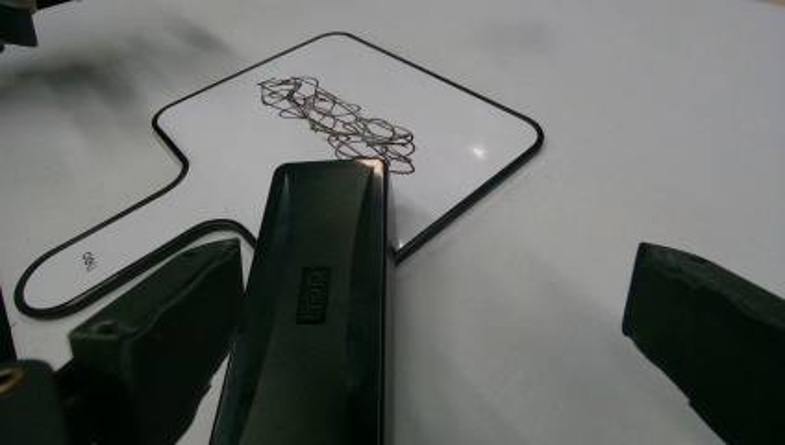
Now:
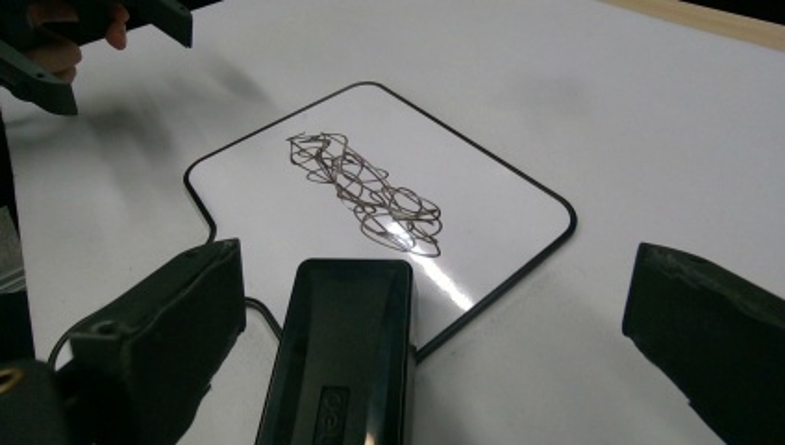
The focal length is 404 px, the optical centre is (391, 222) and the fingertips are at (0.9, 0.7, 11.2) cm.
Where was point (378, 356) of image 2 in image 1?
[357, 239]
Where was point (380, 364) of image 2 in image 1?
[359, 245]
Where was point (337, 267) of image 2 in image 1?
[314, 168]
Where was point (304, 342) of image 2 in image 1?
[283, 232]
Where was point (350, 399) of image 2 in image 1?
[331, 277]
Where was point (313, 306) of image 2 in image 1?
[291, 202]
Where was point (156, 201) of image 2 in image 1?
[123, 143]
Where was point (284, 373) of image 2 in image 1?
[263, 261]
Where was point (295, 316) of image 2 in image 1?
[273, 212]
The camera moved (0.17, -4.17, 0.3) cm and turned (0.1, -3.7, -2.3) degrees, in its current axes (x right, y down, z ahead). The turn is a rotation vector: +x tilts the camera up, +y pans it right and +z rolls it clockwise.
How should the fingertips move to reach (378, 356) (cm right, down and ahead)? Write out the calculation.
In image 1: (357, 239)
Lens distortion: small
Without the rotation = (357, 239) rotated by (-0.1, 3.7, 2.3) degrees = (382, 239)
Parallax in y = 239 - 356 = -117 px
Pixels from centre = 239 - 222 = 17 px
Depth = (focal length * move down - pixels from centre * move ahead) / parallax = (404 * (-4.17) - 17 * 0.3) / (-117) = (-1684.68 - 5.1) / (-117) = -1689.78 / (-117) = 14.4 cm
Right of the camera = (x - centre x) * depth / focal length = (378 - 391) * 14.4 / 404 = -0.5 cm
Down from the camera = (y - centre y) * depth / focal length = (356 - 222) * 14.4 / 404 = 4.8 cm
Offset = (right, down, depth) - fingertips = (-0.5, 4.8, 14.4) - (0.9, 0.7, 11.2) = (-1.4, 4.1, 3.2) cm
Between the fingers? no
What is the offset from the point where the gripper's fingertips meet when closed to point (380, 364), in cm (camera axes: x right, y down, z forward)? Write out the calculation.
In image 1: (359, 245)
Lens distortion: small
Without the rotation = (359, 245) rotated by (-0.1, 3.7, 2.3) degrees = (384, 245)
Parallax in y = 245 - 364 = -119 px
Pixels from centre = 245 - 222 = 23 px
Depth = (focal length * move down - pixels from centre * move ahead) / parallax = (404 * (-4.17) - 23 * 0.3) / (-119) = (-1684.68 - 6.9) / (-119) = -1691.58 / (-119) = 14.2 cm
Right of the camera = (x - centre x) * depth / focal length = (380 - 391) * 14.2 / 404 = -0.4 cm
Down from the camera = (y - centre y) * depth / focal length = (364 - 222) * 14.2 / 404 = 5.0 cm
Offset = (right, down, depth) - fingertips = (-0.4, 5.0, 14.2) - (0.9, 0.7, 11.2) = (-1.3, 4.3, 3.0) cm
Between the fingers? no
